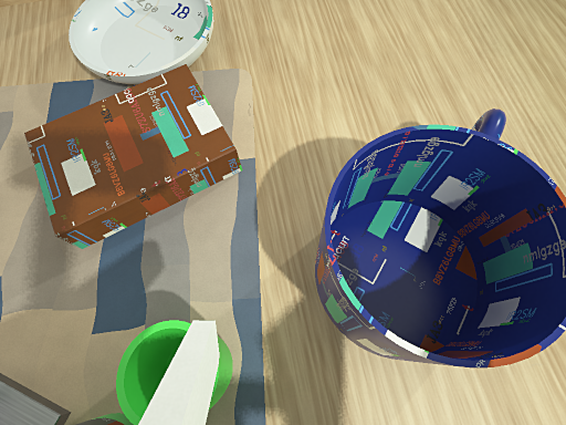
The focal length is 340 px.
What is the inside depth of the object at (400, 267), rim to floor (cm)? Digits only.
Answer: 8
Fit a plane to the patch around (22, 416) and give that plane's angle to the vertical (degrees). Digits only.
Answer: 90
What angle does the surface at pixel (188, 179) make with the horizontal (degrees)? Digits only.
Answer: 89
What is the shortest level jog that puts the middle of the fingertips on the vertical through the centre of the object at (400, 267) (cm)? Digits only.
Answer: 5
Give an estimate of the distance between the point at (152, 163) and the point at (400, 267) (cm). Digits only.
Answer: 16
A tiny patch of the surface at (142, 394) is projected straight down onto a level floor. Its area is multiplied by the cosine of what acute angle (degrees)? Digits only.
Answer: 89
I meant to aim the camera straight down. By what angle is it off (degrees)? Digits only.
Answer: 22
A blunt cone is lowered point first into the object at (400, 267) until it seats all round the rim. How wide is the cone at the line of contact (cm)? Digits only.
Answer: 9
